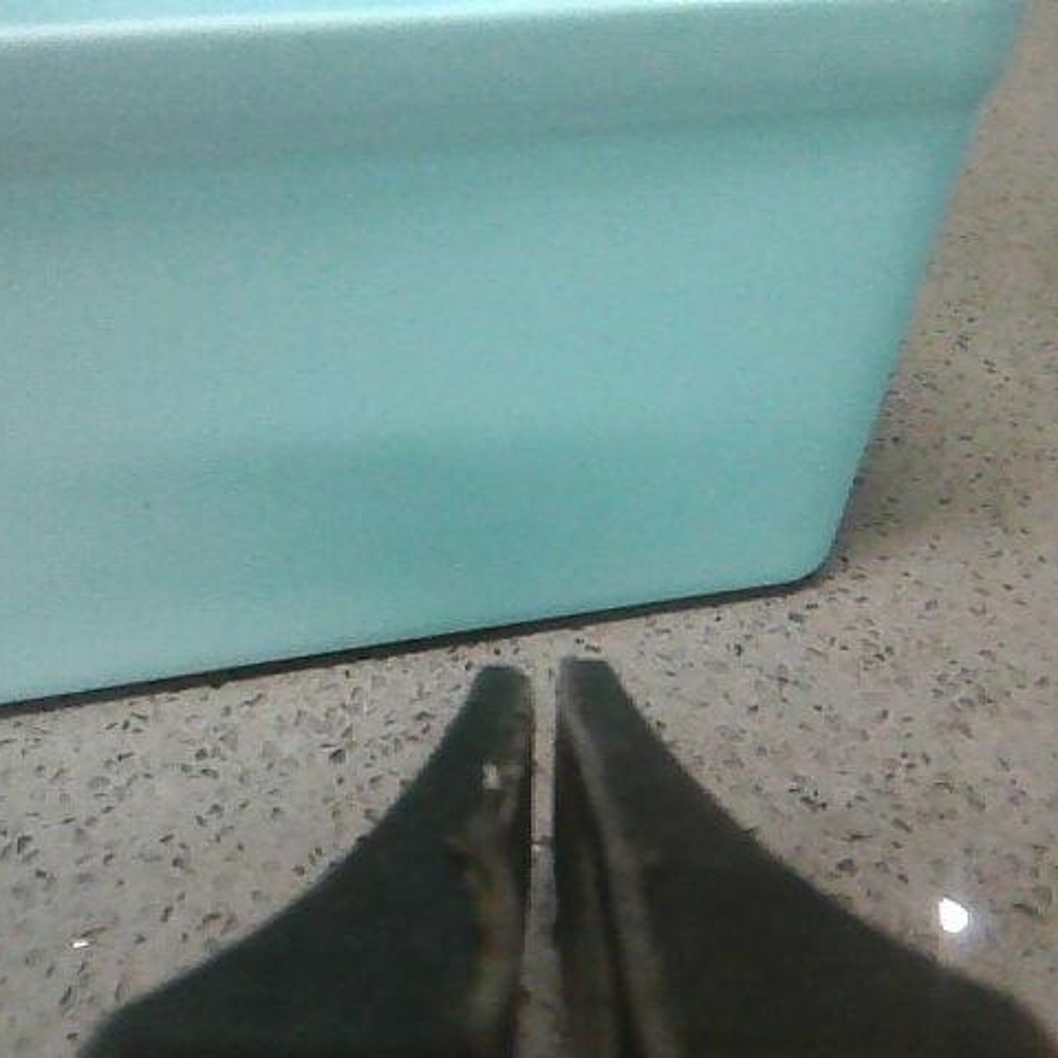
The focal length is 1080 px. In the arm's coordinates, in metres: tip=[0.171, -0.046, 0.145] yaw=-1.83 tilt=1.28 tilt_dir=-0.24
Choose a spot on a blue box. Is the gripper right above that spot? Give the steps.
Blue box: pixel (364, 355)
Going straight down, the gripper lands at: (541, 984)
Error right in the picture ≈ -0.022 m
Error up in the picture ≈ 0.053 m
Picture right, in the arm's axes = (cos(yaw), sin(yaw)) = (cos(-1.83), sin(-1.83)) = (-0.256, -0.967)
Picture up, in the arm's axes = (-sin(yaw), cos(yaw)) = (0.967, -0.256)
Move = error right * picture right + error up * picture up = -0.022 * (-0.256, -0.967) + 0.053 * (0.967, -0.256) = (0.057, 0.008) m
Target = tip + move = (0.171, -0.046) + (0.057, 0.008) = (0.228, -0.038) m
Distance to move = sqrt(0.057^2 + 0.008^2) = 0.058 m
Lined up (within 0.02 m)? 0.058 >= 0.02, so no
